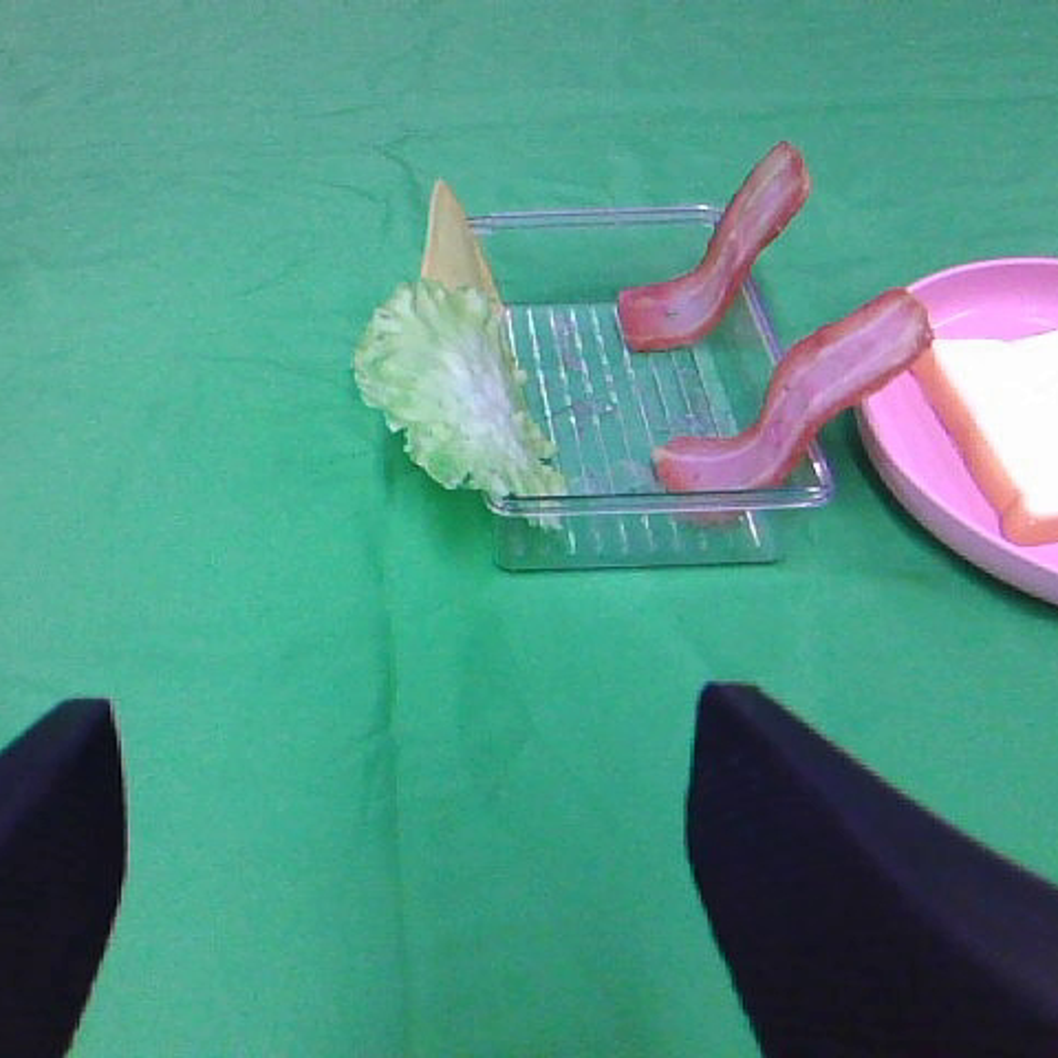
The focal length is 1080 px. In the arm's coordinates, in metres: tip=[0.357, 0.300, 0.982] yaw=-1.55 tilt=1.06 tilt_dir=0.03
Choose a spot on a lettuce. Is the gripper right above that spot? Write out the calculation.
Lettuce: at (455, 391)
Going straight down, the gripper lands: below the picture
Error right in the picture: about 0.025 m
Error up in the picture: about 0.255 m
Picture right, in the arm's axes = (cos(yaw), sin(yaw)) = (cos(-1.55), sin(-1.55)) = (0.021, -1.000)
Picture up, in the arm's axes = (-sin(yaw), cos(yaw)) = (1.000, 0.021)
Move = error right * picture right + error up * picture up = 0.025 * (0.021, -1.000) + 0.255 * (1.000, 0.021) = (0.256, -0.020) m
Goal = tip + move = (0.357, 0.300) + (0.256, -0.020) = (0.613, 0.280) m
Distance to move = sqrt(0.256^2 + (-0.020)^2) = 0.257 m
Lined up (within 0.02 m)? 0.257 >= 0.02, so no
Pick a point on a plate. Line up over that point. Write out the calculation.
Plate: at (935, 477)
Going straight down, the gripper lands: below the picture
Error right in the picture: about 0.235 m
Error up in the picture: about 0.252 m
Picture right, in the arm's axes = (cos(yaw), sin(yaw)) = (cos(-1.55), sin(-1.55)) = (0.021, -1.000)
Picture up, in the arm's axes = (-sin(yaw), cos(yaw)) = (1.000, 0.021)
Move = error right * picture right + error up * picture up = 0.235 * (0.021, -1.000) + 0.252 * (1.000, 0.021) = (0.257, -0.230) m
Goal = tip + move = (0.357, 0.300) + (0.257, -0.230) = (0.614, 0.070) m
Distance to move = sqrt(0.257^2 + (-0.230)^2) = 0.345 m
Lined up before moving (within 0.02 m)? 0.345 >= 0.02, so no
